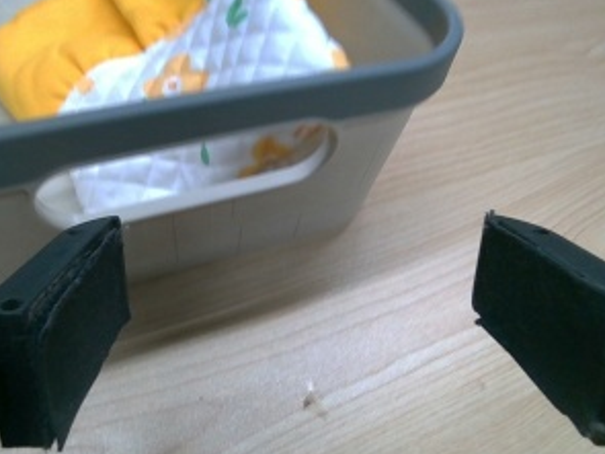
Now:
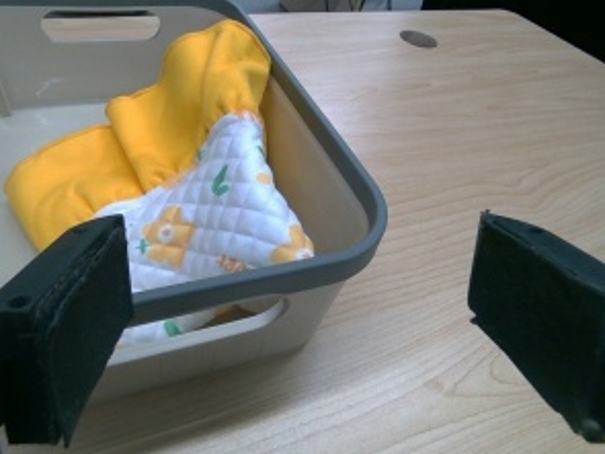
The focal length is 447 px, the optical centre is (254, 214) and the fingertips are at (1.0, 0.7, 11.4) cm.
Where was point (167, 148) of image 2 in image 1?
out of view
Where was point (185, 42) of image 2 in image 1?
out of view
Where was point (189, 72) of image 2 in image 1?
out of view
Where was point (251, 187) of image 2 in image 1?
[277, 5]
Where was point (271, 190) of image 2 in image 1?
[304, 7]
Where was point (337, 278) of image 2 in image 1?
[400, 101]
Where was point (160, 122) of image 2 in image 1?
out of view
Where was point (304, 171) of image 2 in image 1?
[337, 12]
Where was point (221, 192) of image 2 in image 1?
[239, 20]
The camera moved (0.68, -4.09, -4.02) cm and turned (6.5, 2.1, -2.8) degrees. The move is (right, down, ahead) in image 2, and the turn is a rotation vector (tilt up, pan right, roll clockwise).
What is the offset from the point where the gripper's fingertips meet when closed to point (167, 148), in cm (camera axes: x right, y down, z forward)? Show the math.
Same point in image 1: out of view, so can't triangulate
Estimated depth ~ 25.4 cm
Right of the camera = (x - centre x) * depth / focal length = (167 - 254) * 25.4 / 447 = -4.9 cm
Down from the camera = (y - centre y) * depth / focal length = (148 - 214) * 25.4 / 447 = -3.8 cm
From the fingertips = (right, down, depth) - fingertips = (-4.9, -3.8, 25.4) - (1.0, 0.7, 11.4) = (-5.9, -4.5, 14.0) cm
Would closing now pinch that exact spot? no
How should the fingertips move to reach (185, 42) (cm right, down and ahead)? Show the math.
Same point in image 1: out of view, so can't triangulate
Estimated depth ~ 25.5 cm
Right of the camera = (x - centre x) * depth / focal length = (185 - 254) * 25.5 / 447 = -3.9 cm
Down from the camera = (y - centre y) * depth / focal length = (42 - 214) * 25.5 / 447 = -9.8 cm
From the fingertips = (right, down, depth) - fingertips = (-3.9, -9.8, 25.5) - (1.0, 0.7, 11.4) = (-4.9, -10.5, 14.1) cm
Would closing now pinch that exact spot? no
